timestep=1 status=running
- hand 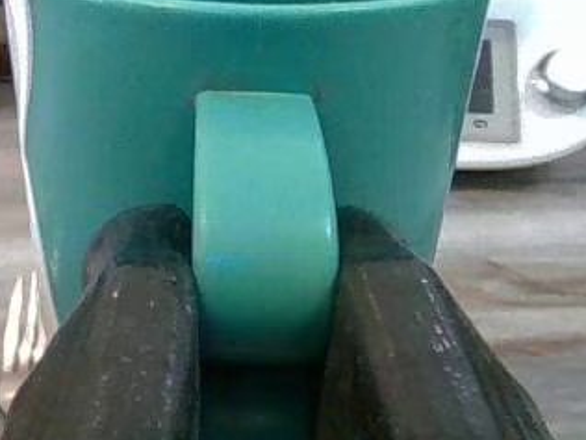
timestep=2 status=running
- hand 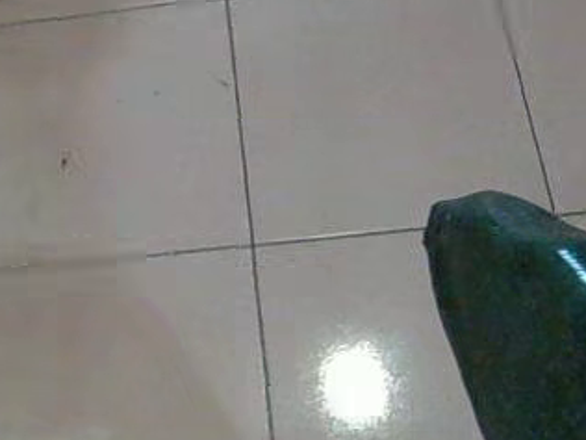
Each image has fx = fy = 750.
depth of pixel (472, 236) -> approx. 9.5 centimeters
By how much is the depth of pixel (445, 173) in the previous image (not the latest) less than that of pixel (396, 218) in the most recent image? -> 64.8 centimeters
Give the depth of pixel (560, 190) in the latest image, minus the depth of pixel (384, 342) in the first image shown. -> 73.5 centimeters
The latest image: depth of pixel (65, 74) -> approx. 82.4 centimeters
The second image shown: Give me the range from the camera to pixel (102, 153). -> approx. 79.8 centimeters
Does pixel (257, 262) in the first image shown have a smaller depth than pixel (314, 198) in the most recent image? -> yep
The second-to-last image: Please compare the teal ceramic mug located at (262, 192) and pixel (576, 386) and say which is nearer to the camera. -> the teal ceramic mug located at (262, 192)
